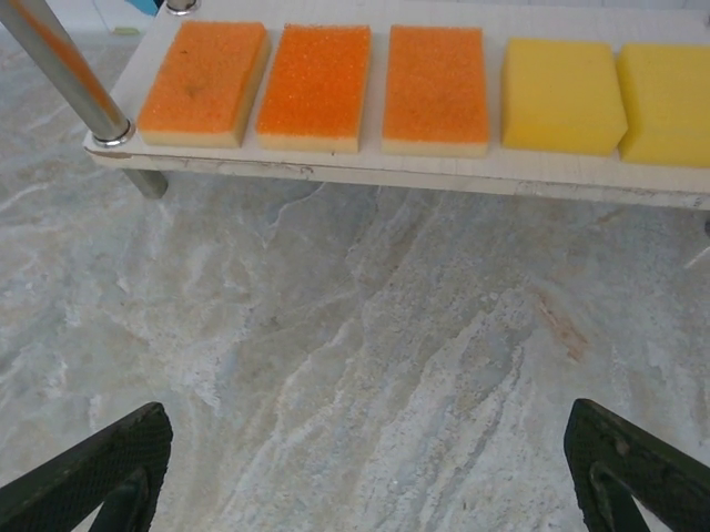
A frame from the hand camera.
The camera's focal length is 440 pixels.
The end effector reaches the orange sponge located at (x=203, y=91) with its fingertips after moving 0.11 m to the left, 0.05 m up and 0.25 m forward.
The axial distance from the jaws to the yellow sponge located at (x=563, y=105) is 0.22 m.
Relative to the end effector, the yellow sponge located at (x=563, y=105) falls on the right.
Looking through the wrist camera, the vertical separation between the gripper's forward line and the yellow sponge located at (x=563, y=105) is 0.04 m up.
